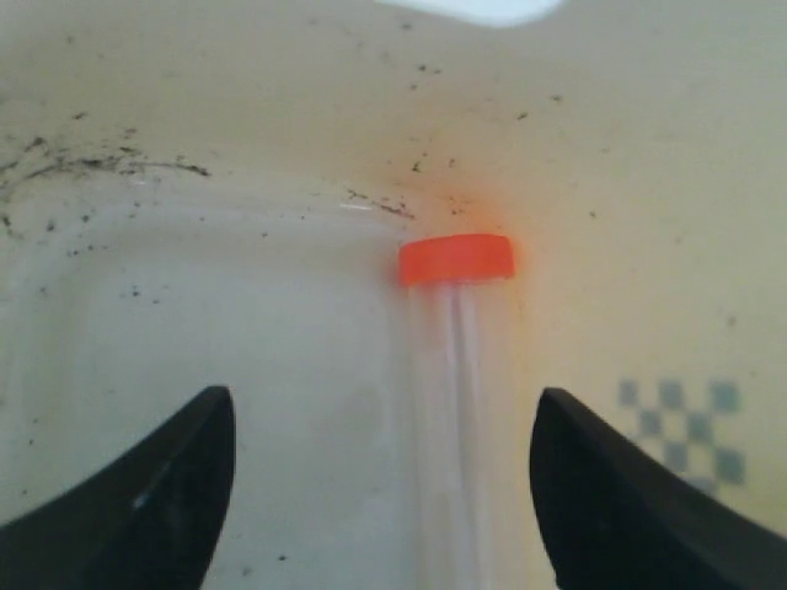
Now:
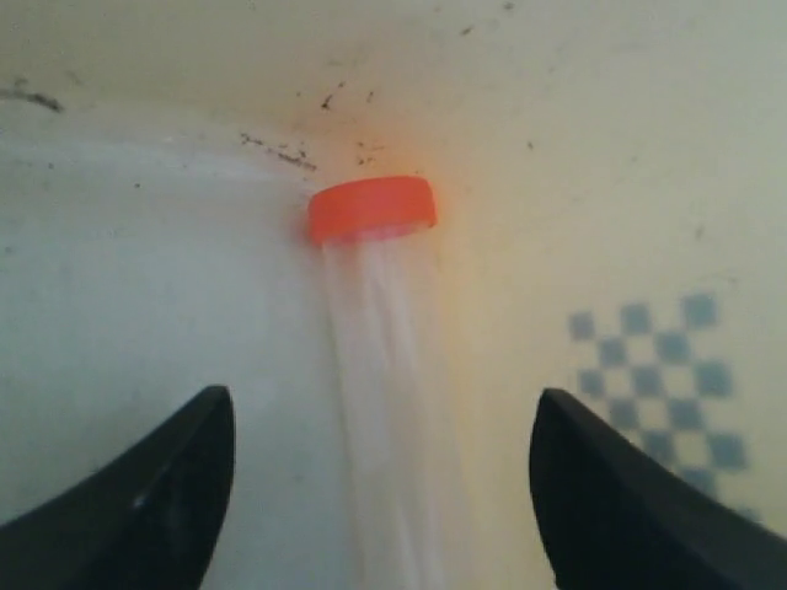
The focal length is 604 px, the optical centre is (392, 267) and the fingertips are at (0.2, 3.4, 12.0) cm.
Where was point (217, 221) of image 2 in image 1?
[326, 264]
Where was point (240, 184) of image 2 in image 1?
[349, 234]
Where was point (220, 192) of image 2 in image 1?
[332, 240]
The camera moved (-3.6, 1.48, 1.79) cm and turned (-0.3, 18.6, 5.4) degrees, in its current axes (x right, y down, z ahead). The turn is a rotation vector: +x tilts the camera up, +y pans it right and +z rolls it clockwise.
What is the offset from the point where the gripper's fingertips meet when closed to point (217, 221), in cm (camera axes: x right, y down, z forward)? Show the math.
Match in image 1: (326, 264)
Lens distortion: small
Without the rotation = (326, 264) rotated by (0.3, -18.6, -5.4) degrees = (113, 277)
Parallax in x = 113 − 217 = -104 px
Pixels from centre = 113 − 392 = -279 px
Depth = (focal length × move right − pixels from centre × move ahead) ÷ parallax = (604 × (-3.6) − (-279) × 1.79) ÷ (-104) = (-2174.4 − (-499.41)) ÷ (-104) = -1674.99 ÷ (-104) = 16.1 cm
Right of the camera = (x − centre x) × depth ÷ focal length = (217 − 392) × 16.1 ÷ 604 = -4.7 cm
Down from the camera = (y − centre y) × depth ÷ focal length = (221 − 267) × 16.1 ÷ 604 = -1.2 cm
From the fingertips = (right, down, depth) − fingertips = (-4.7, -1.2, 16.1) − (0.2, 3.4, 12.0) = (-4.9, -4.6, 4.1) cm
Would the fingertips close on that exact spot? no
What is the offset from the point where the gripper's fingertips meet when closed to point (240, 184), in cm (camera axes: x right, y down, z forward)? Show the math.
Match in image 1: (349, 234)
Lens distortion: small
Without the rotation = (349, 234) rotated by (0.3, -18.6, -5.4) degrees = (136, 242)
Parallax in x = 136 − 240 = -104 px
Pixels from centre = 136 − 392 = -256 px
Depth = (focal length × move right − pixels from centre × move ahead) ÷ parallax = (604 × (-3.6) − (-256) × 1.79) ÷ (-104) = (-2174.4 − (-458.24)) ÷ (-104) = -1716.16 ÷ (-104) = 16.5 cm
Right of the camera = (x − centre x) × depth ÷ focal length = (240 − 392) × 16.5 ÷ 604 = -4.2 cm
Down from the camera = (y − centre y) × depth ÷ focal length = (184 − 267) × 16.5 ÷ 604 = -2.3 cm
From the fingertips = (right, down, depth) − fingertips = (-4.2, -2.3, 16.5) − (0.2, 3.4, 12.0) = (-4.4, -5.7, 4.5) cm
Would the fingertips close on that exact spot? no
